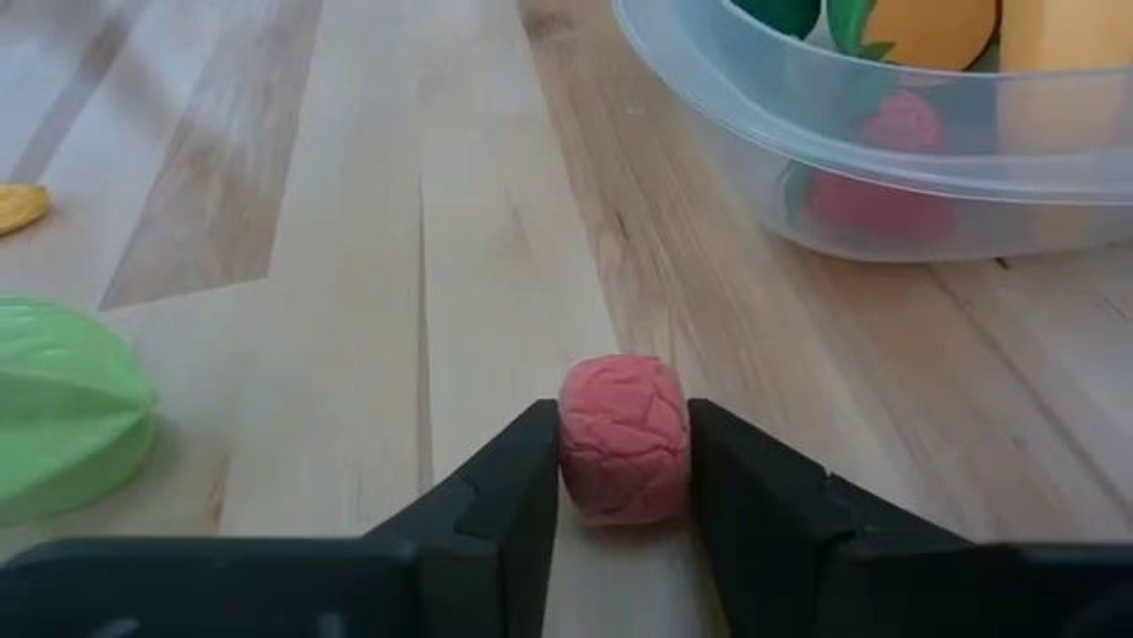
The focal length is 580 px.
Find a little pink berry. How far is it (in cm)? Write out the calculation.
Pixel: (620, 436)
Endpoints: (621, 354), (628, 524)
Size in the image = √((628 − 621)² + (524 − 354)²) = 170 px
Real size ≈ 2.9 cm
Distance from the camera = focal length × real size / size in the image = 580 × 2.9 / 170 = 9.9 cm
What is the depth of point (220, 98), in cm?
22.1
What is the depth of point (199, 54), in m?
0.247
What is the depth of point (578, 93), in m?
0.199
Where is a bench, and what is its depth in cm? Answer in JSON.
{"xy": [321, 266], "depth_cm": 15.7}
